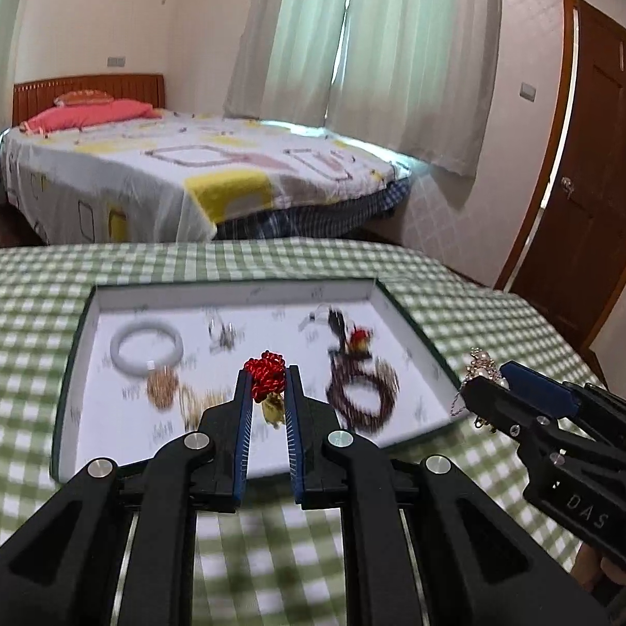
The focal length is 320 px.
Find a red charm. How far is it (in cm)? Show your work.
Pixel: (266, 370)
Edges: (261, 356), (273, 393)
Apparent size = sqrt((273 - 261)^2 + (393 - 356)^2) = 39 px
True size ≈ 1.6 cm
Distance = focal length * true size / apparent size = 320 * 1.6 / 39 = 13.1 cm
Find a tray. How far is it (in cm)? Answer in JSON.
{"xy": [105, 415], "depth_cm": 21.3}
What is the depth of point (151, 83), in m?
2.137
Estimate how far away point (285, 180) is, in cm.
69.9
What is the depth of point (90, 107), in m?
1.519
